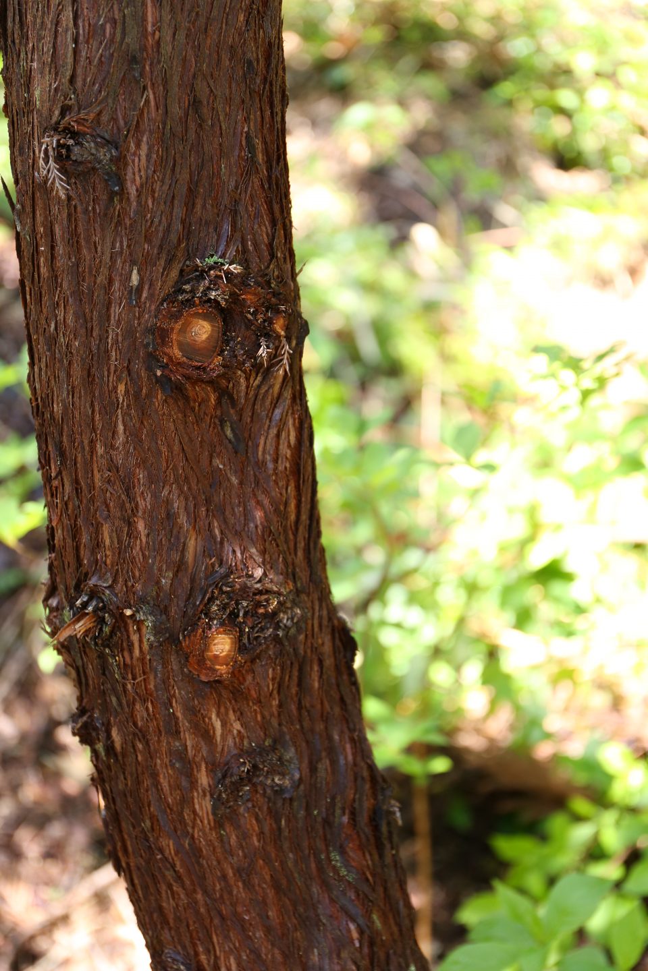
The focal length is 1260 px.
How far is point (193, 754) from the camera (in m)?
0.549
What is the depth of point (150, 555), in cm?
52.6
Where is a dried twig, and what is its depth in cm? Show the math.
Location: (52, 165)
Edges: (44, 136), (60, 195)
Apparent size = √((60 - 44)² + (195 - 136)²) = 61 px
True size ≈ 2.4 cm
Depth = focal length × true size / apparent size = 1260 × 2.4 / 61 = 49.6 cm
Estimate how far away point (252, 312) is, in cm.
50.1
